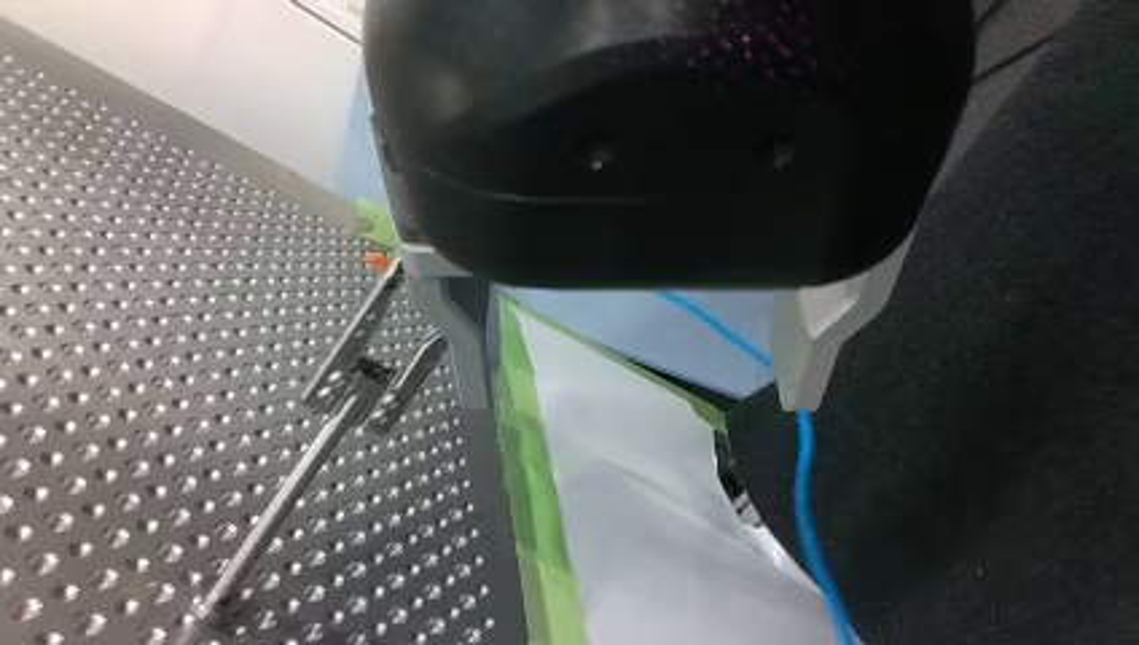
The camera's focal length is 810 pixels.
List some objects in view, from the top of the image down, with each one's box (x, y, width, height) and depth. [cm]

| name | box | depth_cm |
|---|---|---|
| black fabric | [731, 0, 408, 645] | 67.9 |
| green tape | [357, 199, 43, 51] | 68.8 |
| silver metal bracket | [183, 263, 263, 379] | 26.7 |
| green tape | [497, 298, 91, 347] | 44.1 |

